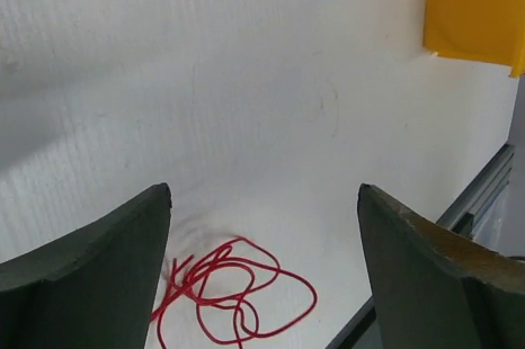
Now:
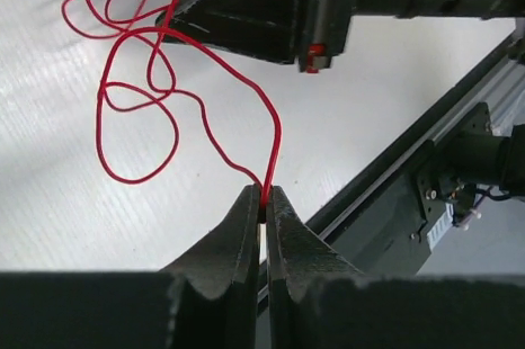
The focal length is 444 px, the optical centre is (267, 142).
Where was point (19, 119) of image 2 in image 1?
hidden
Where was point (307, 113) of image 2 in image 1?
[347, 251]
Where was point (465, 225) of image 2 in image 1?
hidden
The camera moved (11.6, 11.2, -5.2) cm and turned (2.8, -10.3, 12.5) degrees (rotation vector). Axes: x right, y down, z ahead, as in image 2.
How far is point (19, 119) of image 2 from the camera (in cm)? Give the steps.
In image 1: hidden, so can't triangulate
Depth: about 24.9 cm
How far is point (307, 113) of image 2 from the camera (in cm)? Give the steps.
In image 1: (347, 251)
Lens distortion: small
Without the rotation = (347, 251) rotated by (-2.8, 10.3, -12.5) degrees = (460, 251)
Parallax in x = 460 - 307 = 153 px
Pixels from centre = 460 - 267 = 193 px
Depth = (focal length * move right - pixels from centre * move ahead) / parallax = (444 * 11.6 - 193 * (-5.2)) / 153 = (5150.4 - (-1003.6)) / 153 = 6154 / 153 = 40.2 cm
